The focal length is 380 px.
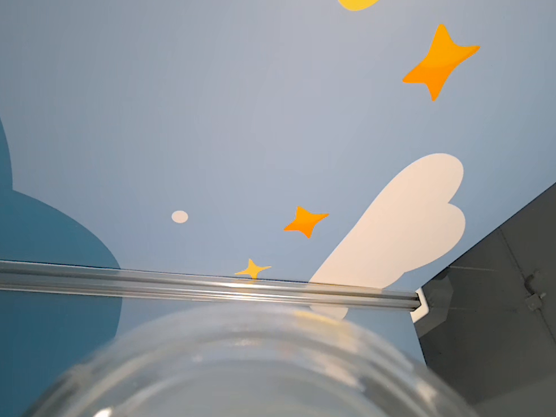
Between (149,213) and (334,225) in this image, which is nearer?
(149,213)

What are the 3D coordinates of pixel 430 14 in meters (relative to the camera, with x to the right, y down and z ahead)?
(0.133, -0.156, 0.388)

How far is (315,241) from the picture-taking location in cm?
62.6

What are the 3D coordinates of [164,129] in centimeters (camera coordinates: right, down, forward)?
(-12.6, -7.7, 42.5)

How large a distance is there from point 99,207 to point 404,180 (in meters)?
0.412

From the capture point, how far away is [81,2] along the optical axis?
1.075 ft

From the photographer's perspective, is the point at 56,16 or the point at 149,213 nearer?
the point at 56,16

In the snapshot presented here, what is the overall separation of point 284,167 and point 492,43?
0.232 m

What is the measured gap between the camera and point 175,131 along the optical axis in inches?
16.86

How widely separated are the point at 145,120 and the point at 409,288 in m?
0.612

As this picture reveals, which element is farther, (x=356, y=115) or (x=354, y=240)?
(x=354, y=240)

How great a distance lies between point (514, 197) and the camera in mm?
612

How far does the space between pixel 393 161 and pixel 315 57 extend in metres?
0.182

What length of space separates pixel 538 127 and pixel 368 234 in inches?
9.52

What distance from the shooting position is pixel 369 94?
43.8 centimetres

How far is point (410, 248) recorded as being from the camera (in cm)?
67.9

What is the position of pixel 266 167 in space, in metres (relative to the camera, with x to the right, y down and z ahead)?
(-0.017, -0.043, 0.488)

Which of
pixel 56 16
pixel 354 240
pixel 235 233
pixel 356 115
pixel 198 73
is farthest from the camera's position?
pixel 354 240

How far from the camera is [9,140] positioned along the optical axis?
1.335 ft

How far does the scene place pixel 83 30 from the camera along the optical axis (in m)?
0.343

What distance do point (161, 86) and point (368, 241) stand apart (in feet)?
1.327

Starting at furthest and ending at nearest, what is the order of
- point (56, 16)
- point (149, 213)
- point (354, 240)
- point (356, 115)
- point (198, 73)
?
1. point (354, 240)
2. point (149, 213)
3. point (356, 115)
4. point (198, 73)
5. point (56, 16)

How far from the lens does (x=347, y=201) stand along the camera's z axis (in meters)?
0.563
